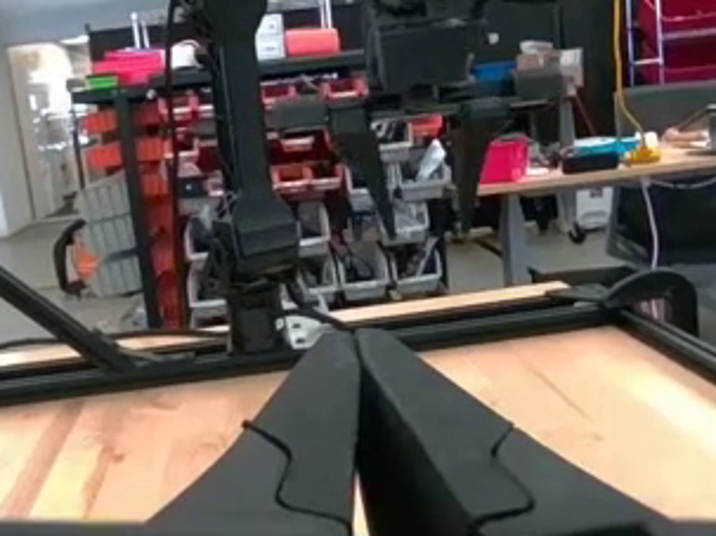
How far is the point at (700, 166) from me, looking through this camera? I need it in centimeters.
I'd say 245.8 cm.
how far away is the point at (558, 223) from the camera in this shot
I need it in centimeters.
425.8 cm.
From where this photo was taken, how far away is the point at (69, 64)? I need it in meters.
It's roughly 5.008 m from the lens.
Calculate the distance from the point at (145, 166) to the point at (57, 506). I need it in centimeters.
roughly 226.2 cm
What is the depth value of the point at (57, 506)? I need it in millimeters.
Close to 536 mm.
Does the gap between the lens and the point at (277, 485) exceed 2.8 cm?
yes
